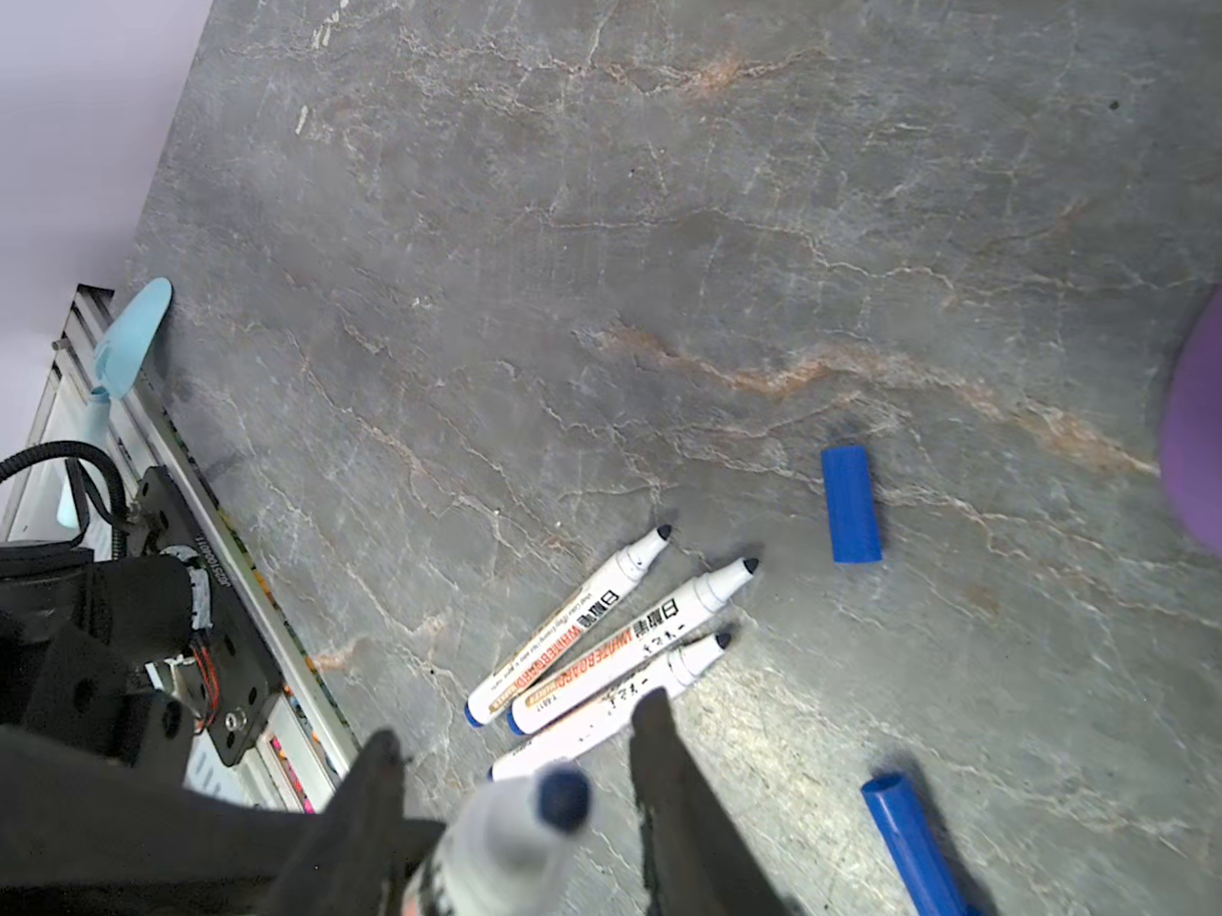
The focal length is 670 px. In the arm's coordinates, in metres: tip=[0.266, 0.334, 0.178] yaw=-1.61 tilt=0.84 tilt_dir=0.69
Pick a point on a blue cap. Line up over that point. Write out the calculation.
Blue cap: pixel (846, 461)
Going straight down, the gripper lands at: (810, 594)
Offset right in the image ≈ 0.015 m
Offset up in the image ≈ 0.041 m
Image right, in the arm's axes = (cos(yaw), sin(yaw)) = (cos(-1.61), sin(-1.61)) = (-0.039, -0.999)
Image up, in the arm's axes = (-sin(yaw), cos(yaw)) = (0.999, -0.039)
Move = offset right * image right + offset up * image up = 0.015 * (-0.039, -0.999) + 0.041 * (0.999, -0.039) = (0.040, -0.017) m
New position = tip + move = (0.266, 0.334) + (0.040, -0.017) = (0.306, 0.317) m
Distance to move = sqrt(0.040^2 + (-0.017)^2) = 0.043 m
Already lined up (within 0.02 m)? 0.043 >= 0.02, so no
